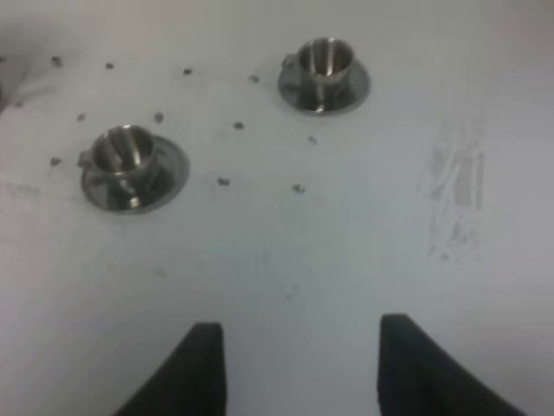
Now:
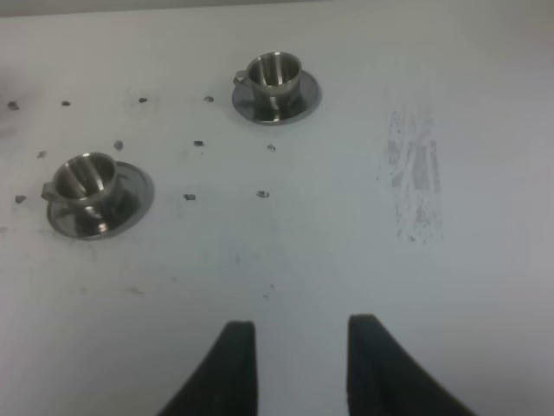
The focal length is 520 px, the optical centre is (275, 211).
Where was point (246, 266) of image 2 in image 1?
[272, 262]
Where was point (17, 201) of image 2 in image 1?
[52, 164]
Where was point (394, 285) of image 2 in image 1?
[421, 303]
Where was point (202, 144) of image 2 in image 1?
[242, 127]
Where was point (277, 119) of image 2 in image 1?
[321, 109]
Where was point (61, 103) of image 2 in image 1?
[105, 65]
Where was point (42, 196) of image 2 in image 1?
[79, 164]
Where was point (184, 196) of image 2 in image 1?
[219, 180]
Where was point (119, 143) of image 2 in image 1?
[160, 115]
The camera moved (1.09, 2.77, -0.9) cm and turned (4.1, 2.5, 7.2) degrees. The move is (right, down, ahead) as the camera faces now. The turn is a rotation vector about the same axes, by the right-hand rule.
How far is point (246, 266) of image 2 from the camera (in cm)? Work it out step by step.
Match in image 1: (272, 262)
Lens distortion: small
Without the rotation = (272, 262) rotated by (-4.1, -2.5, -7.2) degrees = (258, 301)
Disparity in y = 301 - 266 = 35 px
Pixels from centre = 301 - 211 = 90 px
Depth = (focal length * move down - pixels from centre * move ahead) / disparity = (520 * 2.77 - 90 * (-0.9)) / 35 = (1440.4 - (-81)) / 35 = 1521.4 / 35 = 43.5 cm
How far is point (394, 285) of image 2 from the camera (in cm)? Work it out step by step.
Match in image 1: (421, 303)
Lens distortion: small
Without the rotation = (421, 303) rotated by (-4.1, -2.5, -7.2) degrees = (411, 323)
Disparity in y = 323 - 285 = 38 px
Pixels from centre = 323 - 211 = 112 px
Depth = (focal length * move down - pixels from centre * move ahead) / disparity = (520 * 2.77 - 112 * (-0.9)) / 38 = (1440.4 - (-100.8)) / 38 = 1541.2 / 38 = 40.6 cm
